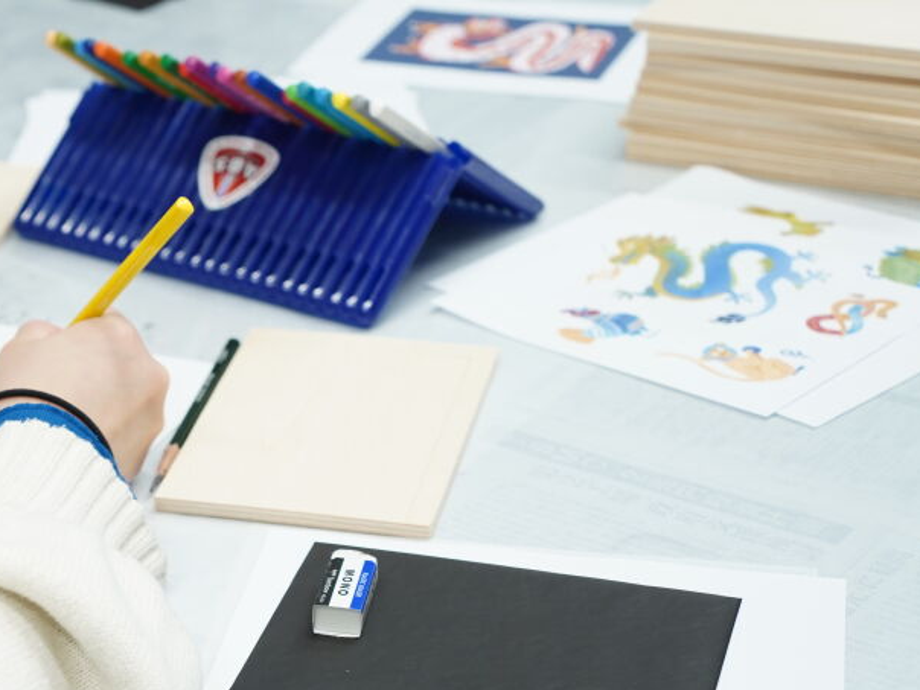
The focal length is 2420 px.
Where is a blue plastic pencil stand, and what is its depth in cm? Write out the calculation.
Pixel: (256, 198)
Opposite edges: (43, 177), (532, 218)
Apparent size = √((532 - 43)² + (218 - 177)²) = 491 px
Actual size ≈ 21.1 cm
Distance from the camera = focal length × actual size / apparent size = 2420 × 21.1 / 491 = 104.0 cm
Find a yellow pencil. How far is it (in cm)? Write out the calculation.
Pixel: (136, 261)
Opposite edges: (73, 325), (188, 200)
Apparent size = √((188 - 73)² + (325 - 200)²) = 170 px
Actual size ≈ 6.4 cm
Distance from the camera = focal length × actual size / apparent size = 2420 × 6.4 / 170 = 91.1 cm
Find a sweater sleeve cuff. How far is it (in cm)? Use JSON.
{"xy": [61, 485], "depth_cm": 83.8}
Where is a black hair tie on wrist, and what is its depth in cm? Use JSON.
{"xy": [46, 401], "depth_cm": 87.8}
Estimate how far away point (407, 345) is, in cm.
97.1
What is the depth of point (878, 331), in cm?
95.4
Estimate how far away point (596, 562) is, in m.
0.84
